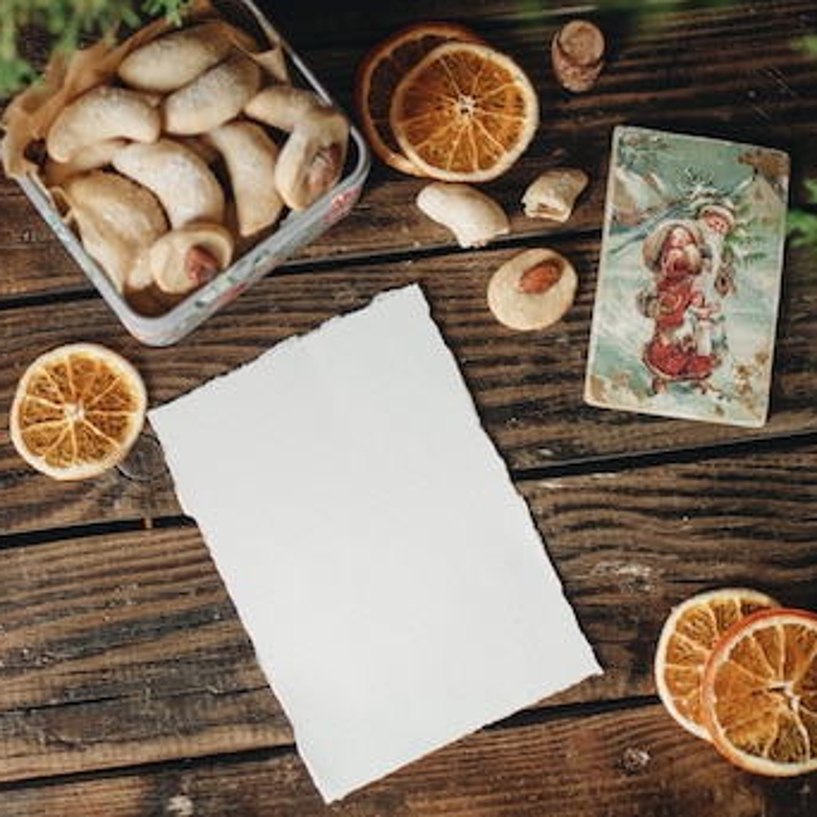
I'm wondering whether the vintage christmas postcard is less wide than 0.046m. -> no
How wide is the crescent-shaped cookie at (115,223) where the fingers would close on it? -> approximately 0.04m
Give your best guess for how wide the metal tin is. -> approximately 0.12m
How far off is the crescent-shaped cookie at (115,223) from whoever took this picture? -> approximately 0.81m
